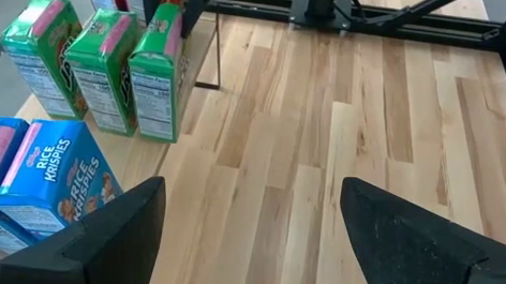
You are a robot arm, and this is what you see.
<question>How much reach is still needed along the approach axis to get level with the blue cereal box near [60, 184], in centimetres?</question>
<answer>11.5 centimeters</answer>
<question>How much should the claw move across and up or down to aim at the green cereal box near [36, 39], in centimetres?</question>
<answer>left: 18.9 centimeters, up: 2.8 centimeters</answer>
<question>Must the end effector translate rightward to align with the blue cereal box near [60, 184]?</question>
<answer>no</answer>
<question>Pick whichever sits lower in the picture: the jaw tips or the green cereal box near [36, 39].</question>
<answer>the jaw tips</answer>
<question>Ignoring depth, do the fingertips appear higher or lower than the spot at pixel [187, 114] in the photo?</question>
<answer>lower</answer>
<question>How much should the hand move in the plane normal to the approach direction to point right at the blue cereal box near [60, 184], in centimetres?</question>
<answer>left: 12.5 centimeters, down: 5.9 centimeters</answer>
